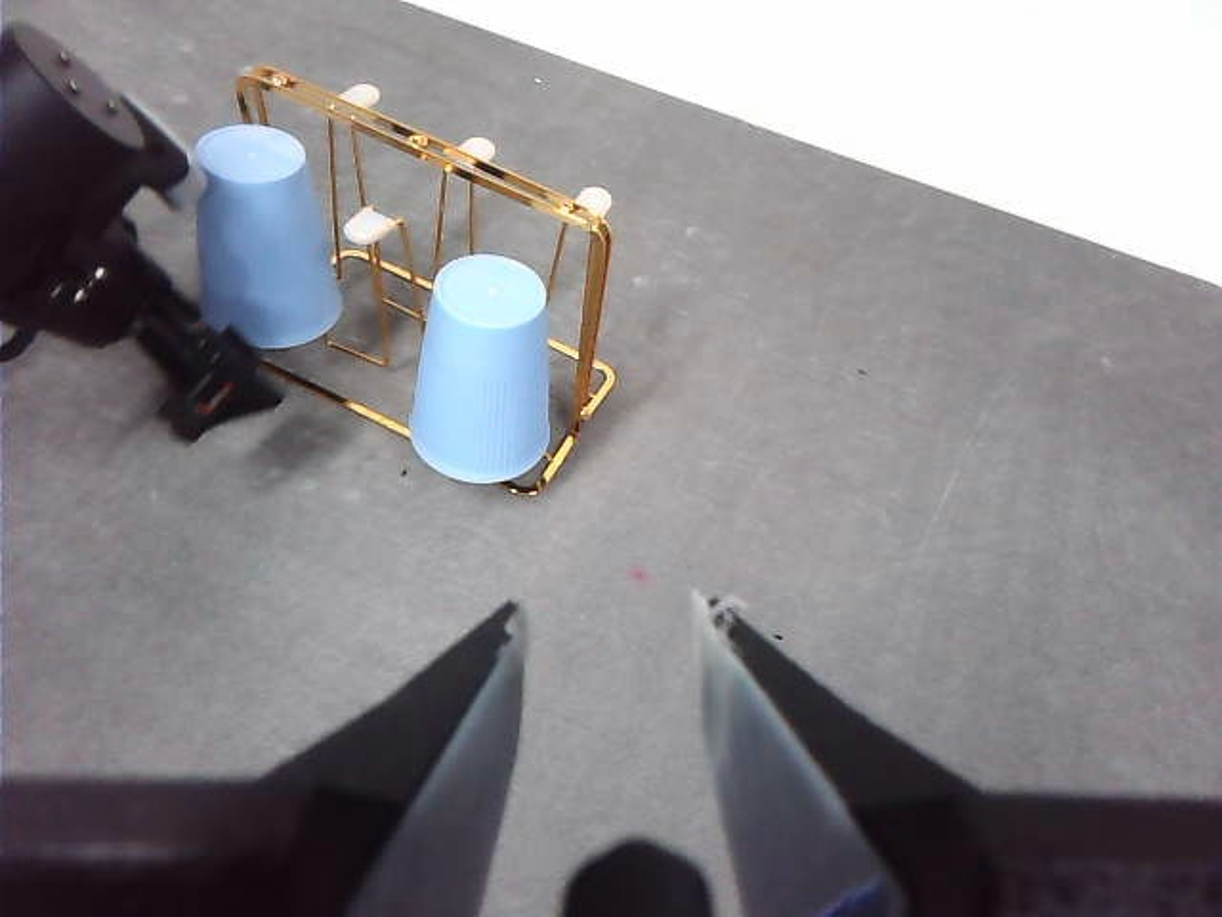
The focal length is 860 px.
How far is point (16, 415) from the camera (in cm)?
50.2
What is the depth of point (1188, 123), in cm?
70.8
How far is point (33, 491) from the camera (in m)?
0.475
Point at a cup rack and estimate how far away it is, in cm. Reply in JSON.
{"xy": [346, 109], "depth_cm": 45.9}
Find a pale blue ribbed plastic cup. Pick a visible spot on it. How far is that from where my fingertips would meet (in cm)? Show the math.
Where the fingertips would meet: at (625, 621), depth ≈ 13.4 cm
Pale blue ribbed plastic cup: at (482, 428), depth ≈ 45.7 cm
Forward = object depth − fingertip depth = 45.7 − 13.4 = 32.3 cm
Right of the fingertips ≈ -7.7 cm
Down from the fingertips ≈ -4.0 cm
Straight-line distance = √(forward² + right² + down²) = √(32.3² + (-7.7)² + (-4.0)²) = 33.4 cm
